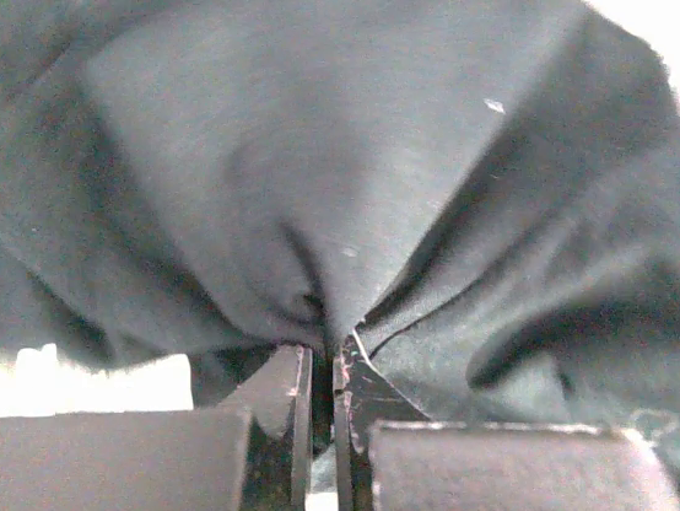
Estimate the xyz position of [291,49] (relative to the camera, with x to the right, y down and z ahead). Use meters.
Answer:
(-0.015, -0.064, 0.152)

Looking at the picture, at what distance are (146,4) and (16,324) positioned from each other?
105mm

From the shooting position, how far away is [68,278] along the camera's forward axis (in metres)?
0.145

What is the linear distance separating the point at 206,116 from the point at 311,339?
7.4cm

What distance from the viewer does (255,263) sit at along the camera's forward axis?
0.482 ft

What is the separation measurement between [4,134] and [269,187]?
76 mm

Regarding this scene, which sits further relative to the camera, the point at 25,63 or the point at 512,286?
the point at 512,286

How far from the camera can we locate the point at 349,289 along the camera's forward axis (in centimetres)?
14.5

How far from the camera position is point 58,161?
13.9 cm

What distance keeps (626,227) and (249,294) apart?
0.151 meters

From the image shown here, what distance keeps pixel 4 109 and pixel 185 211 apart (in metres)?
0.057

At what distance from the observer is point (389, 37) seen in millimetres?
168

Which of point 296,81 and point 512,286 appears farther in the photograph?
point 512,286

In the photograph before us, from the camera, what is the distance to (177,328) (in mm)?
153

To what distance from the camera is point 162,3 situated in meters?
0.138

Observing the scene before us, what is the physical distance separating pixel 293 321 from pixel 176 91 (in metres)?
0.076

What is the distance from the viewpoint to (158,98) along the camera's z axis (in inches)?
5.48

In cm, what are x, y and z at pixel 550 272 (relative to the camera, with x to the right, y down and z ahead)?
(8.2, 0.7, 18.6)

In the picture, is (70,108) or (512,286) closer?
(70,108)

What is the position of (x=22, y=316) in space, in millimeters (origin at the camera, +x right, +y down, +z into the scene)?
(-101, 19, 148)

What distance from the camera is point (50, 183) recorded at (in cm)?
14.0
